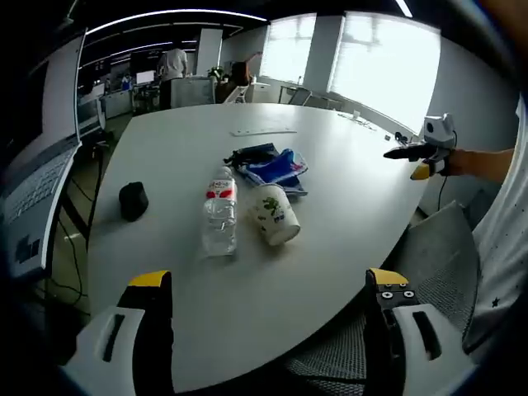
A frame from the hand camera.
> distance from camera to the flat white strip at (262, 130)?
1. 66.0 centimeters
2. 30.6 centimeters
1. 66.0 centimeters
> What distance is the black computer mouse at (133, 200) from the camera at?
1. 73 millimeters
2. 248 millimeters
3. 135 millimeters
2. 248 millimeters
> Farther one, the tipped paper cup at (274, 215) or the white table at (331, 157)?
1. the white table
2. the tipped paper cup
1. the white table
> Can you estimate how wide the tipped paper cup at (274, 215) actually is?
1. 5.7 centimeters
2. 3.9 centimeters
1. 5.7 centimeters
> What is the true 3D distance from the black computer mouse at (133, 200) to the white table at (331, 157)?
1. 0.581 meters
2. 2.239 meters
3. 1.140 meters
1. 0.581 meters
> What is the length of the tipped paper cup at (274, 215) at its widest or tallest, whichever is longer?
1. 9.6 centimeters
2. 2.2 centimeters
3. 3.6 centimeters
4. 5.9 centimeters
1. 9.6 centimeters
